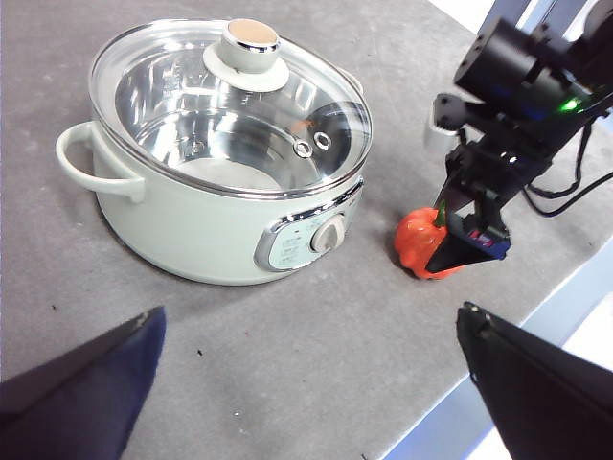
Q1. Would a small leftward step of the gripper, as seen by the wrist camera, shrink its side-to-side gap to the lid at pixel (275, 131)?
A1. Yes

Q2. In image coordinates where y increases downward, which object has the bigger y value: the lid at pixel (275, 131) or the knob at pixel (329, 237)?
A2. The knob

